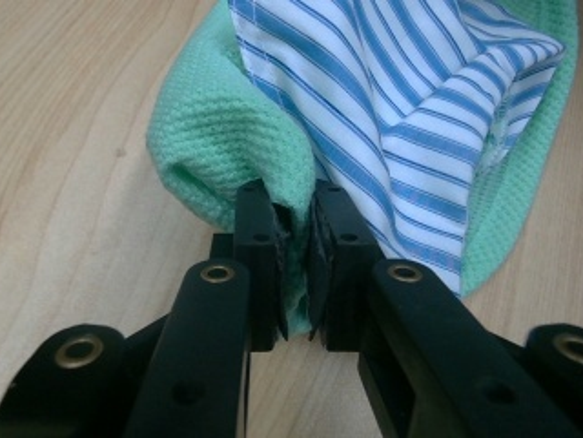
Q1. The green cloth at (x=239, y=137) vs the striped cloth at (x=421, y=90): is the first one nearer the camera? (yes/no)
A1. yes

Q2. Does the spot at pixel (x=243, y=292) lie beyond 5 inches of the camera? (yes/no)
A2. no

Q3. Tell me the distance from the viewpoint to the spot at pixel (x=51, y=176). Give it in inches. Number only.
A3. 5.6

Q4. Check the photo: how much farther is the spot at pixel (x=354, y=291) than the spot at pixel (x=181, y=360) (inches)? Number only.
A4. 1.1

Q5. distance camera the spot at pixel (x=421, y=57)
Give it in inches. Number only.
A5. 5.2

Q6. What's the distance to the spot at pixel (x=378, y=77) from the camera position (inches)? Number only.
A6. 4.9

